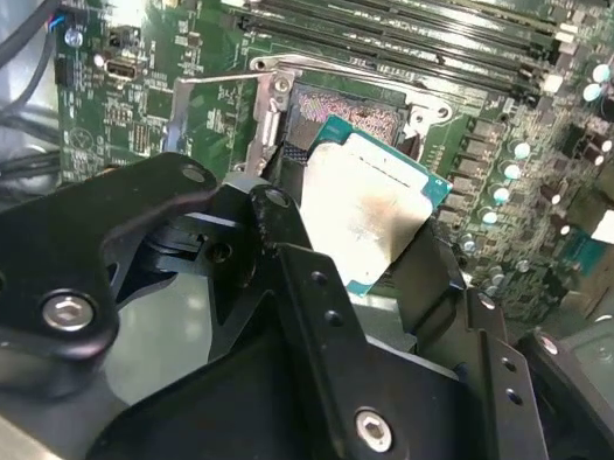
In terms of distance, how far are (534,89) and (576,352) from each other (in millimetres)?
136

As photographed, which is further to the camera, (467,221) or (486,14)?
(467,221)

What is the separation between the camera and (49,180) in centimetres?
27.6

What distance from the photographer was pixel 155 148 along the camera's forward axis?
0.815 ft

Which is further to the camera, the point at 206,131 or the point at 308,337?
the point at 206,131

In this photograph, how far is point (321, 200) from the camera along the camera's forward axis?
0.483 feet

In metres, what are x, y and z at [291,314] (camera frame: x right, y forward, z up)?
(-0.003, 0.081, -0.015)

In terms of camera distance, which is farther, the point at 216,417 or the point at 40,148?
the point at 40,148

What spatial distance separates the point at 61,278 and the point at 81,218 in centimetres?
1.6

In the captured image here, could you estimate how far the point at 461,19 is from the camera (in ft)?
0.69

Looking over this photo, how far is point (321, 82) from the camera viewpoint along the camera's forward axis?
0.741ft

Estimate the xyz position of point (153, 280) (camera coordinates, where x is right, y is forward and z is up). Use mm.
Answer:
(-34, 103, -11)

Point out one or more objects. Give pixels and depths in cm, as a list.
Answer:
- cpu [365, 213]: 15.0 cm

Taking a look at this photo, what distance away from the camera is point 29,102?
253 millimetres

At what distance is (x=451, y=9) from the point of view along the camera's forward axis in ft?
0.68

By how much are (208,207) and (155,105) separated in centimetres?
14.6

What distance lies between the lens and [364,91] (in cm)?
22.8

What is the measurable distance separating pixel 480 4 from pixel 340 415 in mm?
206
